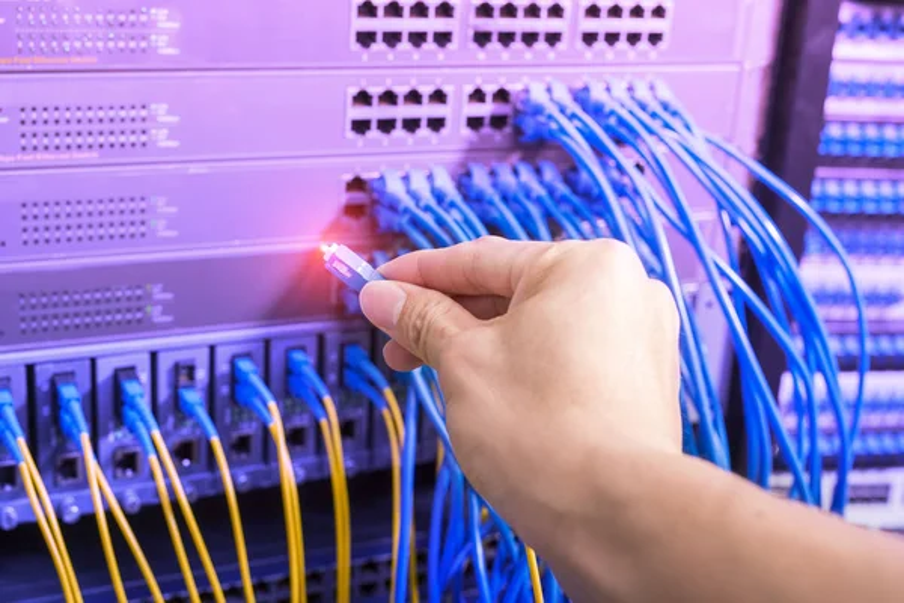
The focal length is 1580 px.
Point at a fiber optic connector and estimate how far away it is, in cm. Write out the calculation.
Position in the image: (348, 267)
Edges: (323, 249), (381, 279)
Span in the image = √((381 − 323)² + (279 − 249)²) = 65 px
Real span ≈ 2.3 cm
Depth = focal length × real span ÷ span in the image = 1580 × 2.3 ÷ 65 = 55.9 cm
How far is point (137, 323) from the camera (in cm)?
65.1
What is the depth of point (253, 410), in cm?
67.5
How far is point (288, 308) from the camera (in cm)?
67.9
